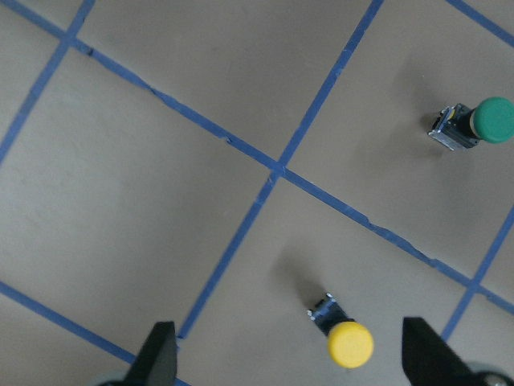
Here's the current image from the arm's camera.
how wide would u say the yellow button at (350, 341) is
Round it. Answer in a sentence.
The true width of the yellow button at (350, 341) is 0.04 meters.
